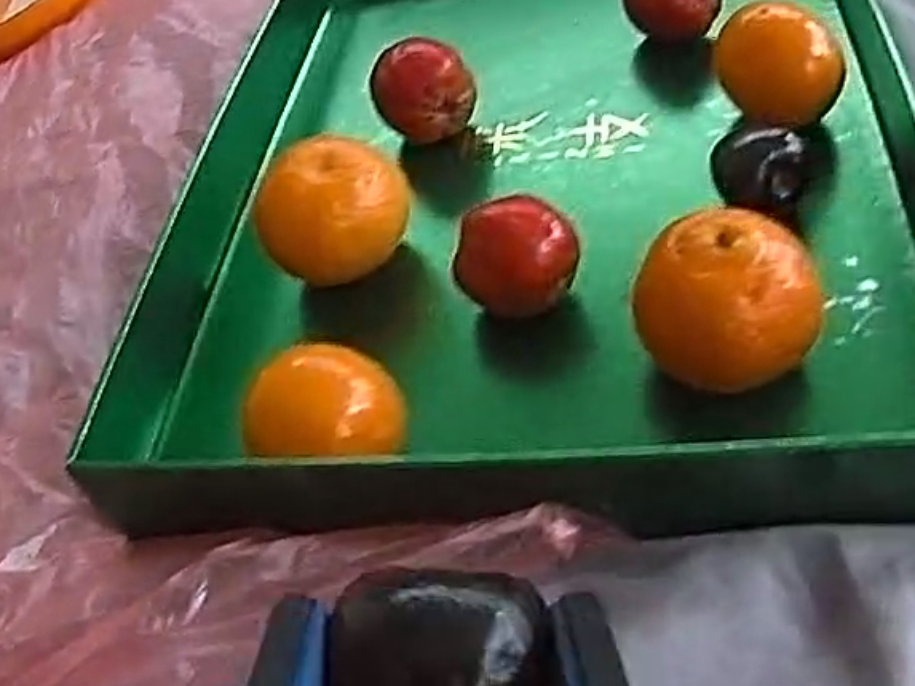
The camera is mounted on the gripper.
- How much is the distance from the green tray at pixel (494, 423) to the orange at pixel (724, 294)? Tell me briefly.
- Roughly 7 centimetres in a straight line.
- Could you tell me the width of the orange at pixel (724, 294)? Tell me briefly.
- About 4 centimetres across.
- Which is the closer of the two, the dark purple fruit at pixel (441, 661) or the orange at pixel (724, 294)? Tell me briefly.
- The dark purple fruit is nearer the lens.
